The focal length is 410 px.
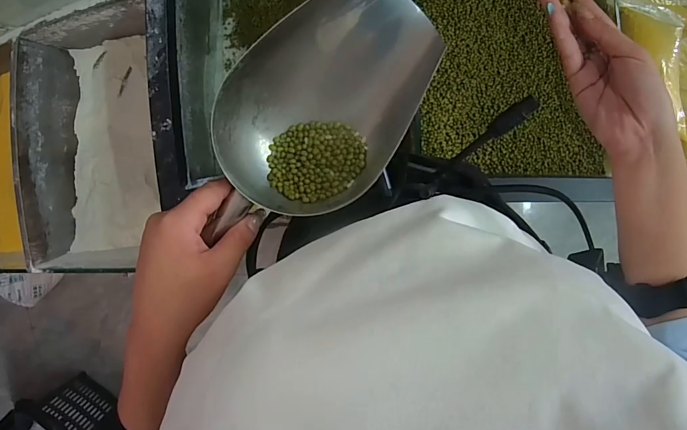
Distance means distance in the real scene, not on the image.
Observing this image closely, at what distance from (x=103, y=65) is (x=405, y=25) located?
0.68m

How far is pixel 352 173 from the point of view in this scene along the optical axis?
0.30 m

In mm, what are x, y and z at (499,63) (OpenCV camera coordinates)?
(218, -212, 518)

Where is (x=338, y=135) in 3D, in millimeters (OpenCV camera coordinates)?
(-4, -58, 299)

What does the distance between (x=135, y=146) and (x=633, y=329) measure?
2.465ft

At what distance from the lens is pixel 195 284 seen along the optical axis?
24.0 cm

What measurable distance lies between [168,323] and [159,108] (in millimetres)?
316

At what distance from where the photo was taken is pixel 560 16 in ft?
0.73

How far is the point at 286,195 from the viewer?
0.30 meters

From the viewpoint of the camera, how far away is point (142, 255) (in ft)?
0.83

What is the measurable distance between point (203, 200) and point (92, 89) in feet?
2.08

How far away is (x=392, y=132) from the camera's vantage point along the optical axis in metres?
0.28

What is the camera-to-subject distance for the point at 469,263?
0.563 ft

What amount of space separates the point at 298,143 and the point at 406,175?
8.5cm

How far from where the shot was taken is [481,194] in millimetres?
301

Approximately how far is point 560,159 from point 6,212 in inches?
42.00

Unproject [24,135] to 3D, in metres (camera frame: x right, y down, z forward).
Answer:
(-0.522, -0.140, 0.519)

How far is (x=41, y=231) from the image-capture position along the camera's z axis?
1.849 feet
